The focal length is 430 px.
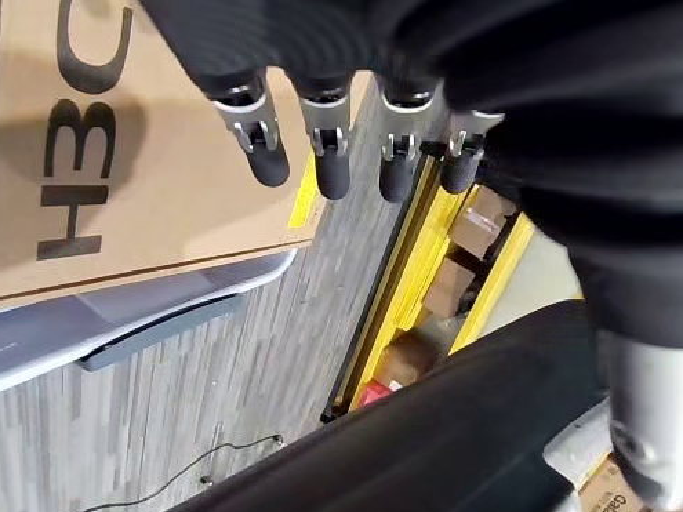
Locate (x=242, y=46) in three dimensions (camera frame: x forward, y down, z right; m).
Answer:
(0.087, -0.040, -0.019)

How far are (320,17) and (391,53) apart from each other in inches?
0.52

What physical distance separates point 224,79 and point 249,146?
0.049 meters

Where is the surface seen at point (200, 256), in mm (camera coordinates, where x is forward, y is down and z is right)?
(383, 1, -122)

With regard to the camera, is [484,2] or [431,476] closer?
[484,2]

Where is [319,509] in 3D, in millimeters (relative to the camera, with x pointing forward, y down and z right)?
(104, 63, -6)

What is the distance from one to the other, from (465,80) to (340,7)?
0.074 feet

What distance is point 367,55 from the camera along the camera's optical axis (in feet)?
0.259

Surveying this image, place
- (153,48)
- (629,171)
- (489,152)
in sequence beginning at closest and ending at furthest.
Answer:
(629,171)
(489,152)
(153,48)

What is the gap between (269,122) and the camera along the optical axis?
0.150m

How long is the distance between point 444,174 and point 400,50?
0.407 ft

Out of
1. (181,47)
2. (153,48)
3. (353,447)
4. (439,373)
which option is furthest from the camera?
(153,48)

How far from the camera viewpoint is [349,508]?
0.341ft

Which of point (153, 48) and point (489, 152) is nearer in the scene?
point (489, 152)

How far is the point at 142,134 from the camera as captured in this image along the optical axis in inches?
11.46

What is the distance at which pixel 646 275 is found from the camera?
5.6 centimetres

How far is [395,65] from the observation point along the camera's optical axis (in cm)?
7.7

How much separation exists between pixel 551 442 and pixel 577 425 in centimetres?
1.1

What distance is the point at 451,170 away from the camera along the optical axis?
0.177 meters

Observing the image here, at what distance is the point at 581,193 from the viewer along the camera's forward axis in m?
0.058

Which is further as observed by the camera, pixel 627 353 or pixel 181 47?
pixel 181 47

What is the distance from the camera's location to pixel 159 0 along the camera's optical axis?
7.9 cm
